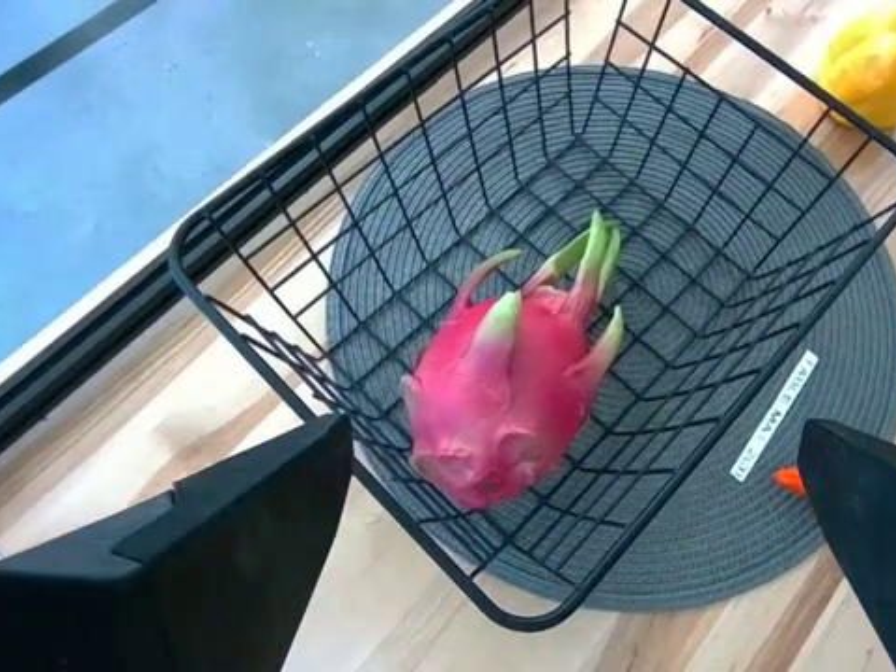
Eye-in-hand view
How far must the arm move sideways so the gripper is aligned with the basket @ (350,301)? Left: 5.0 inches
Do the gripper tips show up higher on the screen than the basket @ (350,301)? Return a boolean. False
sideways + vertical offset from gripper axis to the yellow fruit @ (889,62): Right: 8.8 inches, up: 3.7 inches
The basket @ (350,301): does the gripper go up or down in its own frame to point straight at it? Down
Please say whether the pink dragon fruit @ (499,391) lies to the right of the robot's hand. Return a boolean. False
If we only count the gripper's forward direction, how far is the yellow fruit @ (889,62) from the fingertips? 13.4 inches
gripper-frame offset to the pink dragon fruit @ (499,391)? Left: 1.0 inches, down: 2.4 inches, forward: 6.1 inches
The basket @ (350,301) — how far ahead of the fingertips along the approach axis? 10.6 inches
